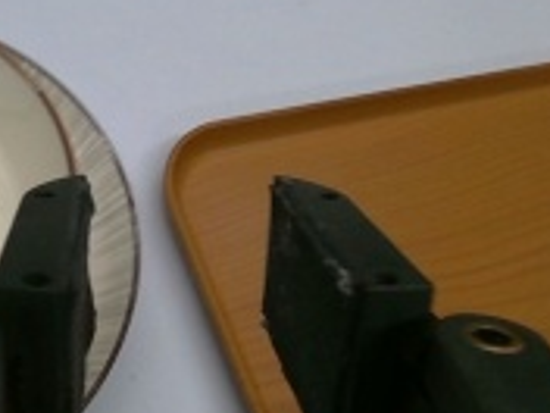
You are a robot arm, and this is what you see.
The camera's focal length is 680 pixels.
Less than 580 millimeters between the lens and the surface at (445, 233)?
Yes.

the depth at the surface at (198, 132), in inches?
The camera is 10.8 inches from the surface at (198, 132).

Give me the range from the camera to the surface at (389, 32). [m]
It's roughly 0.367 meters from the lens.

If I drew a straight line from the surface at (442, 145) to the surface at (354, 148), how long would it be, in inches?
Around 1.8 inches, point to point.

